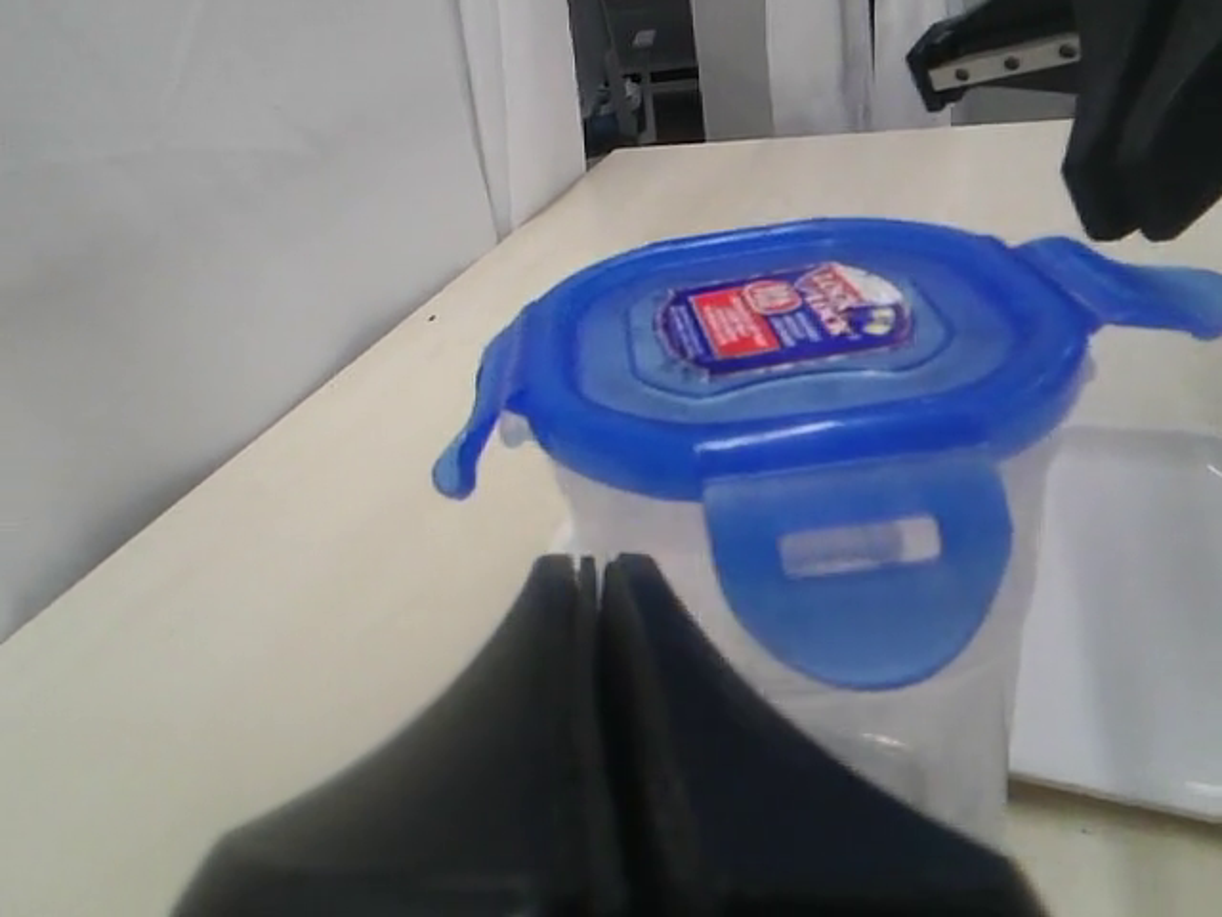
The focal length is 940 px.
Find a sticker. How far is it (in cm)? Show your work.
Position in the image: (829, 310)
Edge pixels: (660, 336), (902, 299)
Size in pixels = sqrt((902 - 660)**2 + (336 - 299)**2) = 245 px
Real size ~ 3.7 cm
Depth = focal length * real size / size in pixels = 940 * 3.7 / 245 = 14.2 cm
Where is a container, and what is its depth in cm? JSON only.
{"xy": [808, 411], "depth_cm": 11.9}
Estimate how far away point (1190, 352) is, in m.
0.444
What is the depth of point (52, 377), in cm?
42.6
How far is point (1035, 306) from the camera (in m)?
0.132
